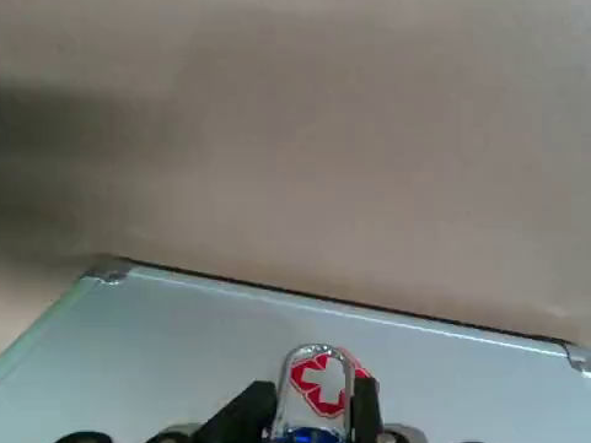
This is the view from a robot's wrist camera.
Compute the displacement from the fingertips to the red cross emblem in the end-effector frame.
left: 0 cm, then up: 0 cm, then forward: 2 cm
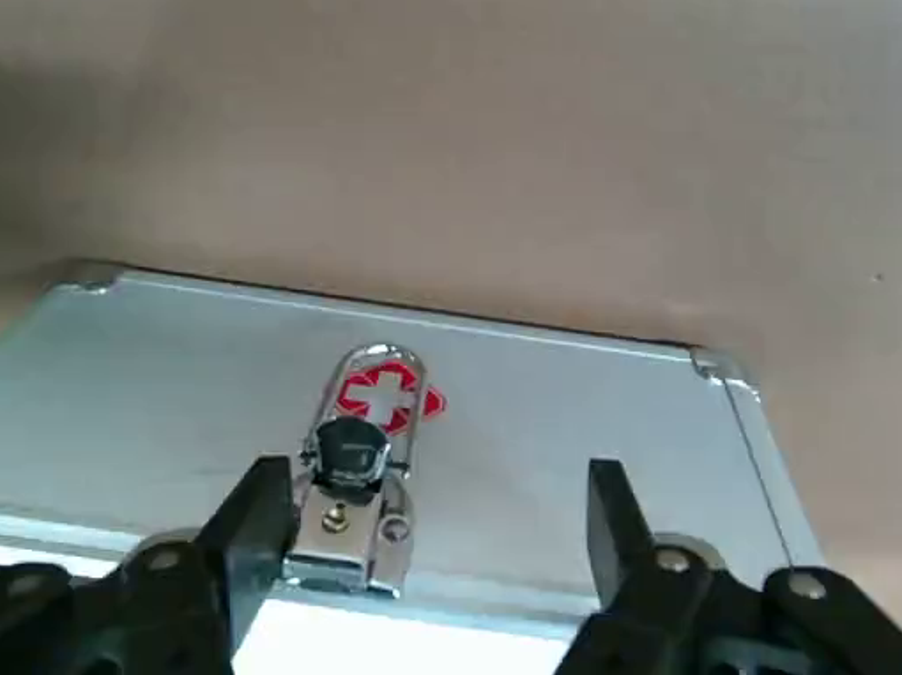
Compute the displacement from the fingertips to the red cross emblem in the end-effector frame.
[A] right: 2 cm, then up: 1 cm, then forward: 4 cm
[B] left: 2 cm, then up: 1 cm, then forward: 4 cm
[B] left: 2 cm, then up: 1 cm, then forward: 4 cm
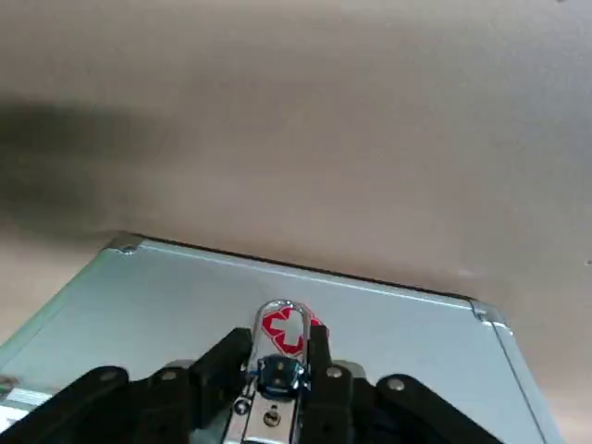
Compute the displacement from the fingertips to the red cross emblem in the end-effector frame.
left: 0 cm, then up: 0 cm, then forward: 2 cm
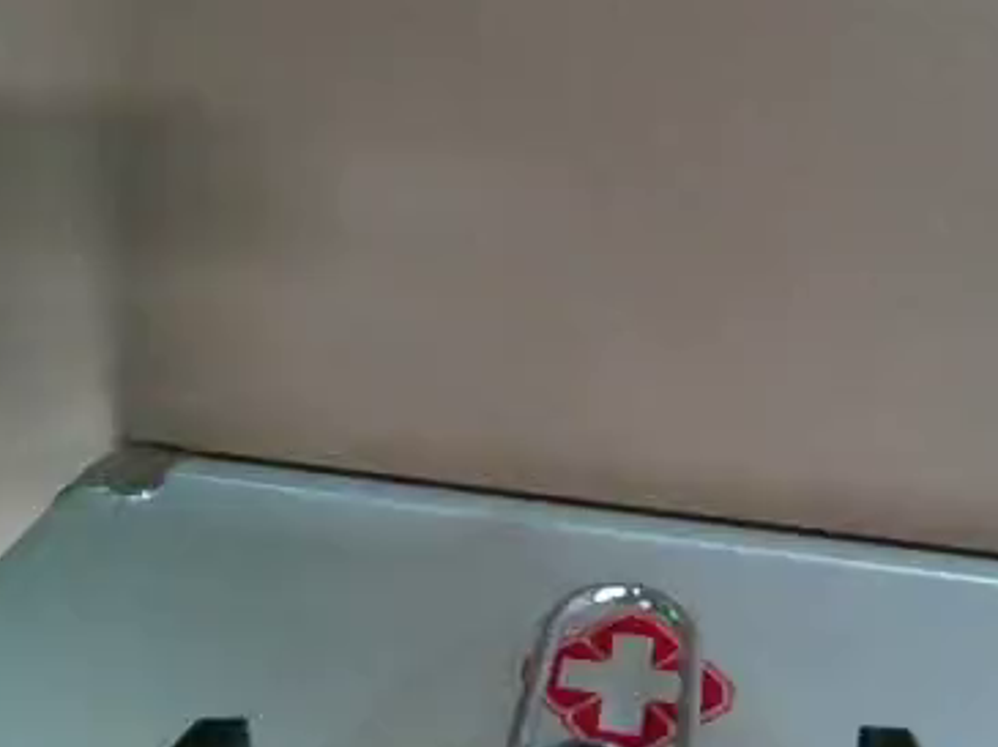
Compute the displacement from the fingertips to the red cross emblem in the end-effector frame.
right: 1 cm, then up: 0 cm, then forward: 2 cm
